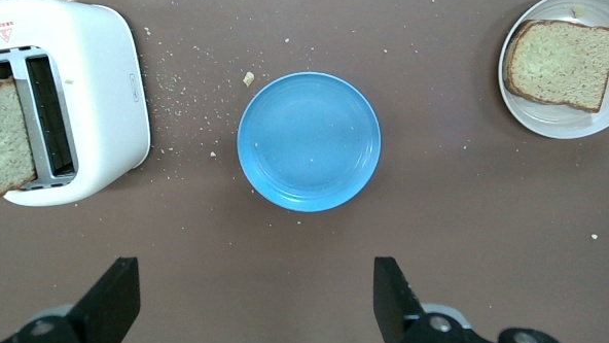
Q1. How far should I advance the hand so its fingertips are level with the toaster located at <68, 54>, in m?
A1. 0.246

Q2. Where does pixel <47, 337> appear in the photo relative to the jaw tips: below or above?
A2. below

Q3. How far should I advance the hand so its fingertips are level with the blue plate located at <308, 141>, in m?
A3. 0.403

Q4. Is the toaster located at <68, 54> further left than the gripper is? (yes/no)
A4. yes

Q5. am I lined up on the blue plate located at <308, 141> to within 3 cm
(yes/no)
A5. no

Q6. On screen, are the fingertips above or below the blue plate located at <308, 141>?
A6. below

